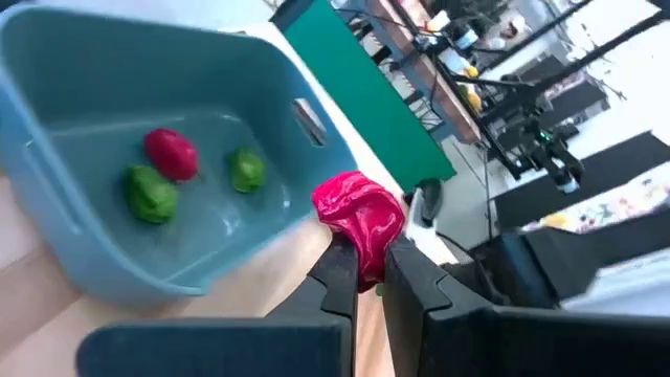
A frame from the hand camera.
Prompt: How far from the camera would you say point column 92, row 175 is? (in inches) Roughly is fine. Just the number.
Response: 8

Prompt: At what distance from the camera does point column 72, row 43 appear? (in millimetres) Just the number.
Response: 163

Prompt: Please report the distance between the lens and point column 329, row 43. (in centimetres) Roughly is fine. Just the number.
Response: 126

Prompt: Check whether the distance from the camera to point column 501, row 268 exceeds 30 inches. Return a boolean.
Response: False

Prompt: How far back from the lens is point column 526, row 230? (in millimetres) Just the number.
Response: 338

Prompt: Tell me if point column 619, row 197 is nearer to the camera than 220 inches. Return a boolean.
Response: True

